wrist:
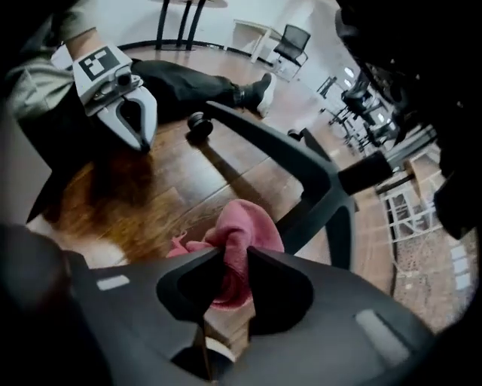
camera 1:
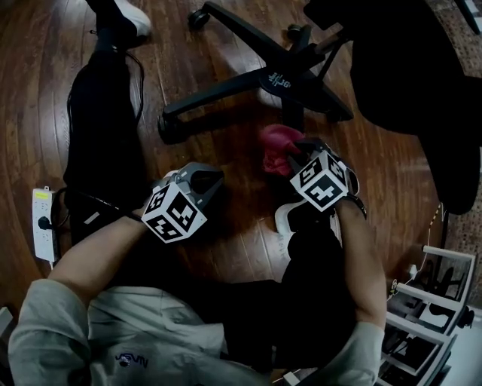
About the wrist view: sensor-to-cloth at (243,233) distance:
10.6 centimeters
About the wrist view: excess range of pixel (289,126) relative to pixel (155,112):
41.7 centimeters
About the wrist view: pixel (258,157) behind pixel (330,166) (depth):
17.3 centimeters
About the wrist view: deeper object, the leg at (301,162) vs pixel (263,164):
pixel (263,164)
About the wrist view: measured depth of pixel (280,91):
88.6 centimeters
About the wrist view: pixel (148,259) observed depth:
16.0 centimeters
